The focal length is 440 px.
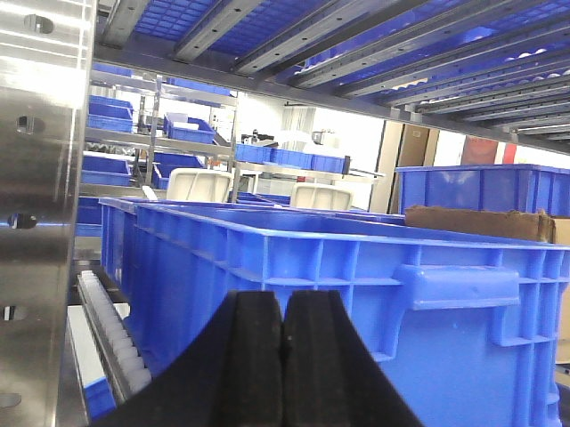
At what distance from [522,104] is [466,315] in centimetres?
88.3

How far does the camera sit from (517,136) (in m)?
1.261

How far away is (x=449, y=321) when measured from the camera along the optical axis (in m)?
0.331

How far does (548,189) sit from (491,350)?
2.883 ft

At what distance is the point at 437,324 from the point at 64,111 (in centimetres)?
28.5

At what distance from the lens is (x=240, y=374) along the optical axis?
3.12 inches

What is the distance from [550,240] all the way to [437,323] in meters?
0.374

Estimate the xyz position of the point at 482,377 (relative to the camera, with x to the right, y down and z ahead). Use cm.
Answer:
(16.9, 14.7, 35.4)

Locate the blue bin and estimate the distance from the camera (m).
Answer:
(356, 294), 0.284 m

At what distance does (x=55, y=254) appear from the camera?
232 mm

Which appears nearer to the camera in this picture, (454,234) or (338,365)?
(338,365)

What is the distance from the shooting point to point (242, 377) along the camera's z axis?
7.9 centimetres

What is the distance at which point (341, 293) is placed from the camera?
0.274 m

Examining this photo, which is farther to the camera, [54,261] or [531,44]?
[531,44]

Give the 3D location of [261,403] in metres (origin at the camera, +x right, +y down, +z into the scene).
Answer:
(-0.002, 0.035, 0.073)

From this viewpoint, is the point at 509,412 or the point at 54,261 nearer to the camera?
the point at 54,261

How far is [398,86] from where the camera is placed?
1015 mm

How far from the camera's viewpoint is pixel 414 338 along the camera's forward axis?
0.314m
